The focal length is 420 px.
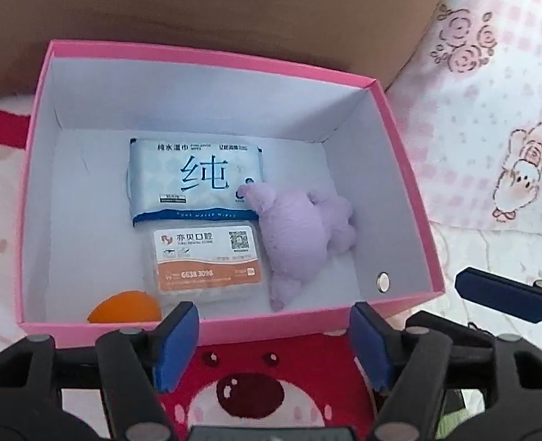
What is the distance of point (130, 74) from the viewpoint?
30.5 centimetres

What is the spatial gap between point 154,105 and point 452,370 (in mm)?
323

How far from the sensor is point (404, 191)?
1.106 ft

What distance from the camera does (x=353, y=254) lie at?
0.40m

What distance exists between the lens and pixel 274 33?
1.123ft

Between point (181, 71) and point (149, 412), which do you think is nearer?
point (149, 412)

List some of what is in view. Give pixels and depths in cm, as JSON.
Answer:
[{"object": "wipes pack", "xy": [197, 180], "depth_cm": 35.4}, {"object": "purple plush toy", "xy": [306, 230], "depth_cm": 34.9}]

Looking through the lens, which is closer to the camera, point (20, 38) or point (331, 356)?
point (20, 38)

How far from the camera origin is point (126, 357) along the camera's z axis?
86 mm

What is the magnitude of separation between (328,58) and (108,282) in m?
0.28

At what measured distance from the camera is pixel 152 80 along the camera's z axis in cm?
31.7

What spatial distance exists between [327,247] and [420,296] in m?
0.10

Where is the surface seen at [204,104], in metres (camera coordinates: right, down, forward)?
(-0.058, -0.101, 0.358)

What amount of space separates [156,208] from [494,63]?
374mm

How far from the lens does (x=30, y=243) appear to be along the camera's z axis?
226mm

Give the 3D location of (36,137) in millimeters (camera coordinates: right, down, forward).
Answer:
(-151, -53, 240)

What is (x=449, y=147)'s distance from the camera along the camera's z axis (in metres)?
0.41

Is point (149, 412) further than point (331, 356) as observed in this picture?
No
